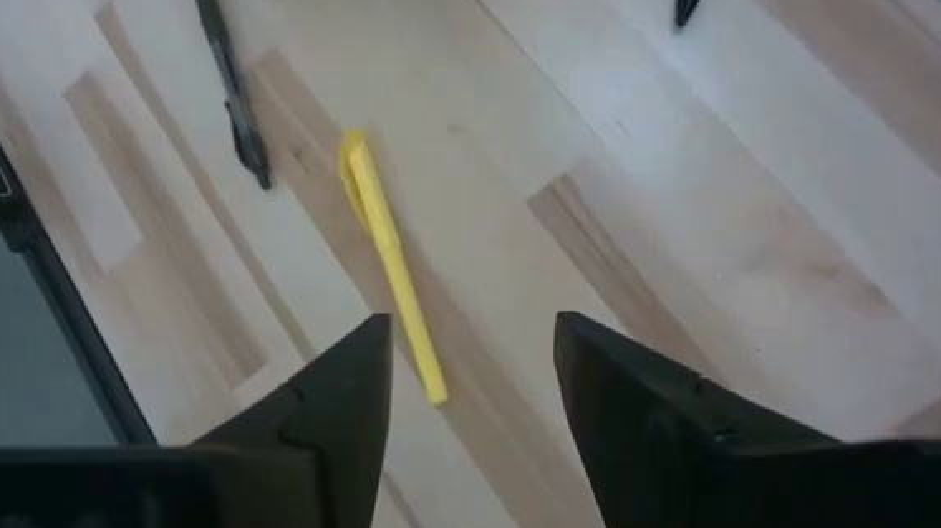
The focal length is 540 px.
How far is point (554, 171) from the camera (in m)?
0.245
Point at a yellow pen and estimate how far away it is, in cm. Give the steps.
Location: (360, 177)
Edges: (345, 133), (436, 404)
Size in the image = sqrt((436 - 345)^2 + (404 - 133)^2) = 286 px
Real size: about 13.8 cm
Distance = focal length * real size / size in the image = 540 * 13.8 / 286 = 26.1 cm
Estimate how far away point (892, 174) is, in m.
0.211
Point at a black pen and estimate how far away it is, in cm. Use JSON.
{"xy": [249, 144], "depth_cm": 28.0}
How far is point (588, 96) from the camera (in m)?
0.244
